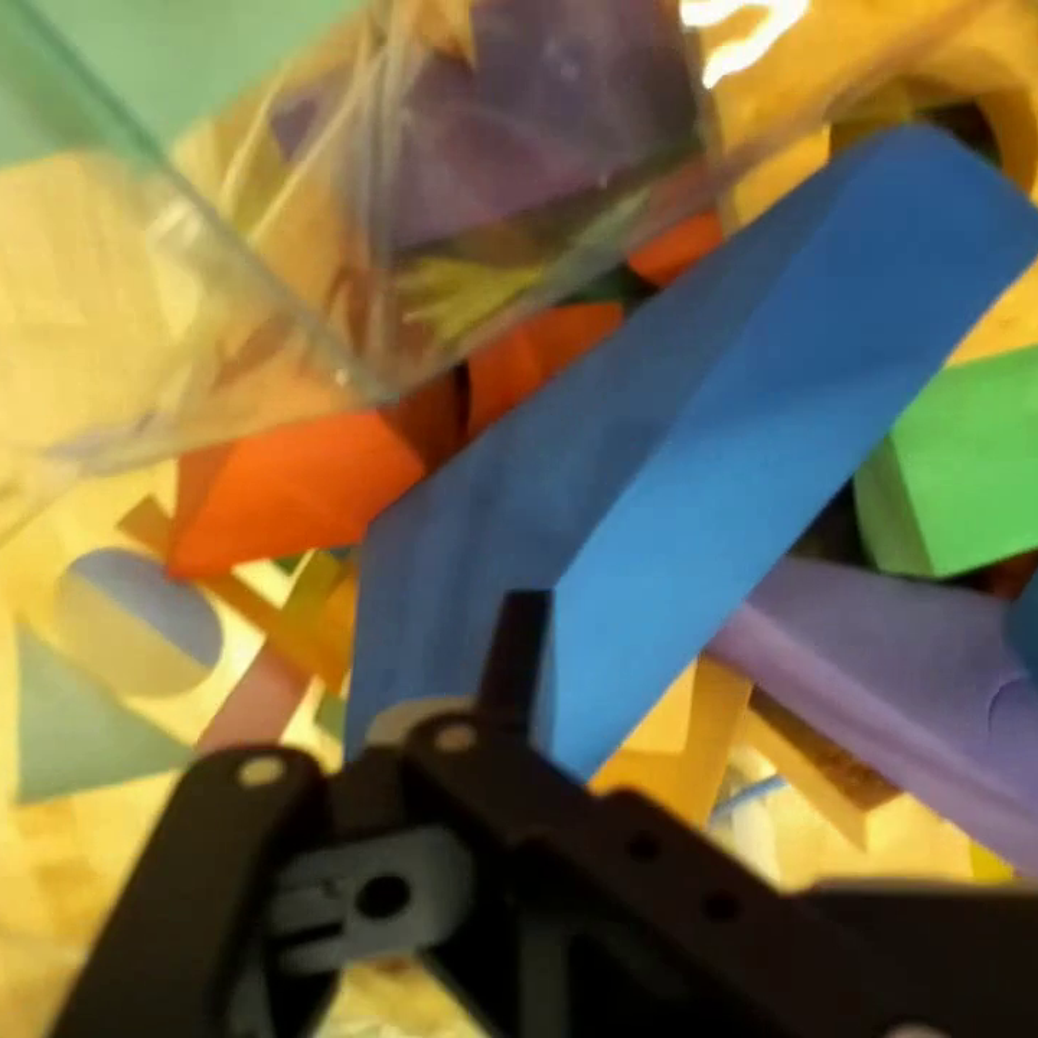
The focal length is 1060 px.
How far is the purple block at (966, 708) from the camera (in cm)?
25.6
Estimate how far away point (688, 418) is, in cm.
16.0
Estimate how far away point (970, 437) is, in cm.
21.3
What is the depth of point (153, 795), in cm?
25.9
